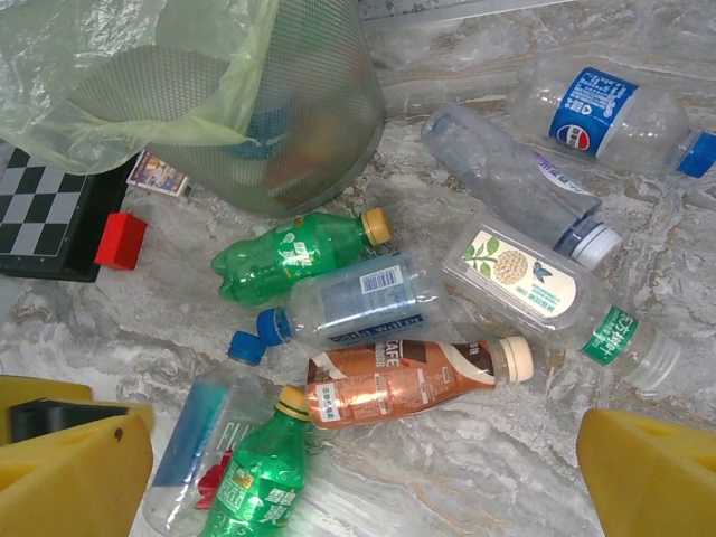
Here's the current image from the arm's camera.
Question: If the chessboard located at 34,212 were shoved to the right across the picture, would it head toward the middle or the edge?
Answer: the middle

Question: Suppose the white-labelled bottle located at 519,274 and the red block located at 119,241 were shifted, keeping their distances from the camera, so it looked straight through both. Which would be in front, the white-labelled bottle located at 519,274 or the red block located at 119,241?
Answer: the white-labelled bottle

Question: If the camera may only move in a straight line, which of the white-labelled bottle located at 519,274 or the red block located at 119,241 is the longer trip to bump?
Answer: the red block

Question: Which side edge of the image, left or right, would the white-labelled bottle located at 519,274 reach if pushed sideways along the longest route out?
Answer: left

